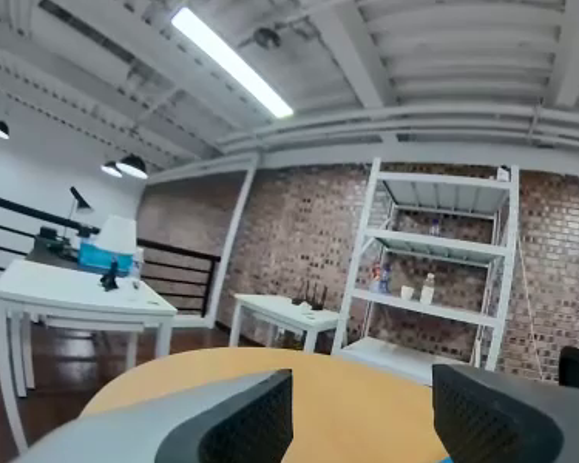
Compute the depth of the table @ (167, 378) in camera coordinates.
554 millimeters.

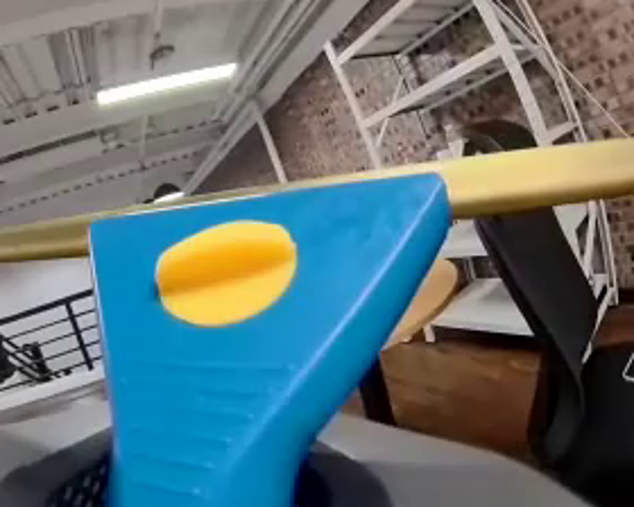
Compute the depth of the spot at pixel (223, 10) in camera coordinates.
2556 millimeters.

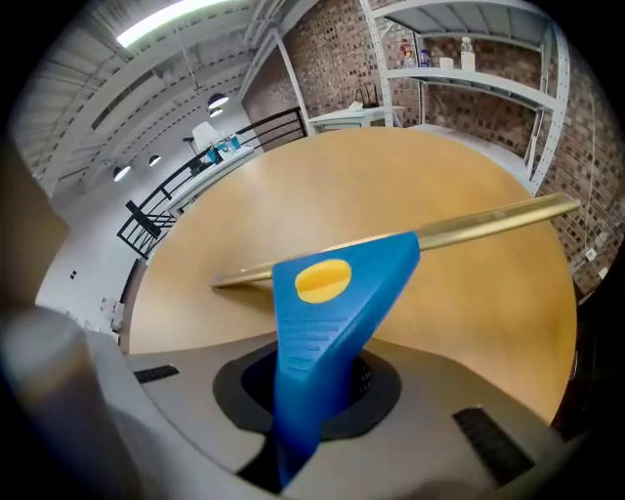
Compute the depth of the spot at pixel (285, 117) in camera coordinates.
2483 millimeters.

